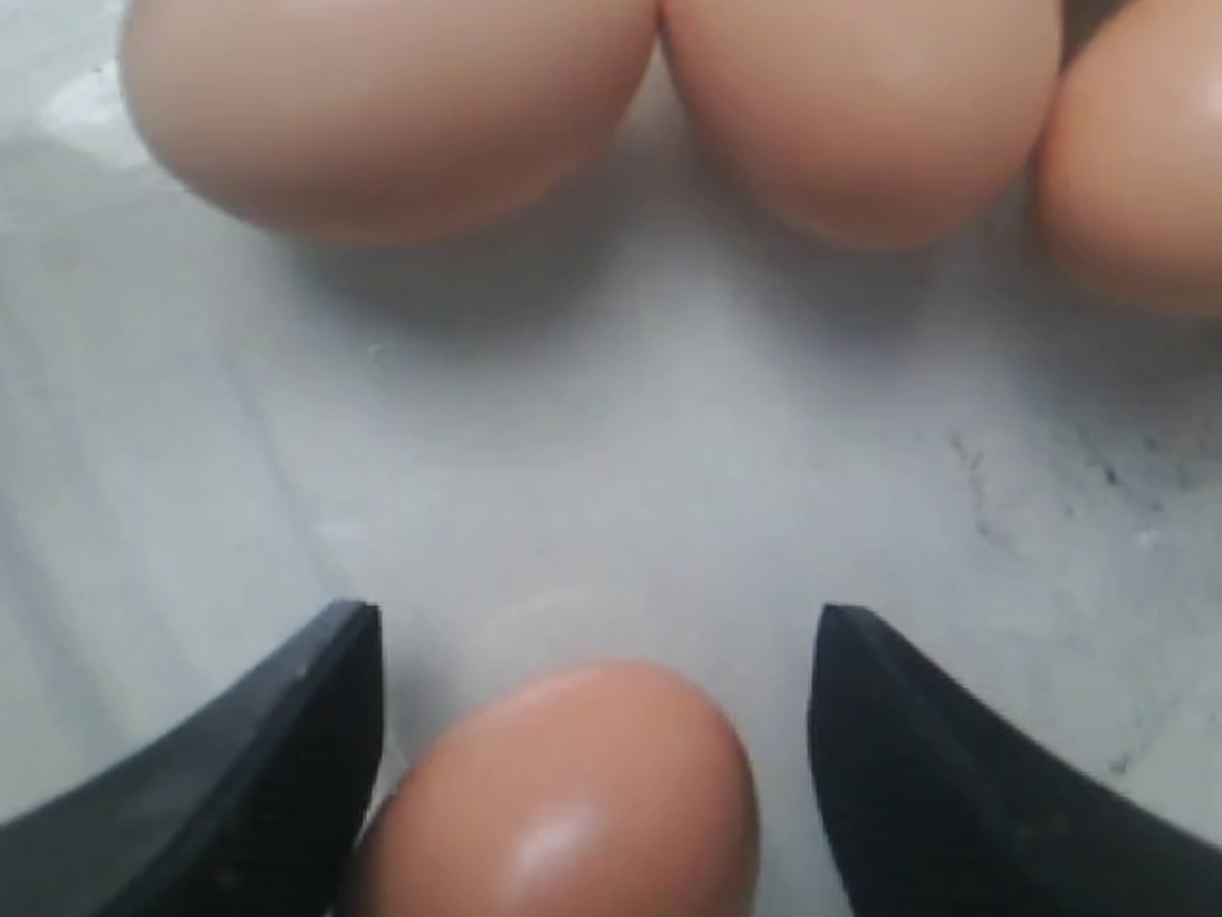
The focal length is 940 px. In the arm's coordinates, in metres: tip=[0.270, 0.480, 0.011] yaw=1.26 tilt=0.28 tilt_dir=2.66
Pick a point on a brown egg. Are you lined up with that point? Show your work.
Brown egg: pixel (596, 793)
Spot straight below the gripper: (603, 668)
Error right in the picture ≈ -0.003 m
Error up in the picture ≈ -0.001 m
Picture right, in the arm's axes = (cos(yaw), sin(yaw)) = (cos(1.26), sin(1.26)) = (0.306, 0.952)
Picture up, in the arm's axes = (-sin(yaw), cos(yaw)) = (-0.952, 0.306)
Move = error right × picture right + error up × picture up = -0.003 × (0.306, 0.952) + (-0.001) × (-0.952, 0.306) = (0.000, -0.003) m
Target = tip + move = (0.270, 0.480) + (0.000, -0.003) = (0.270, 0.477) m
Length of the move = √(0.000² + (-0.003)²) = 0.003 m
Lined up (within 0.02 m)? 0.003 < 0.02, so yes
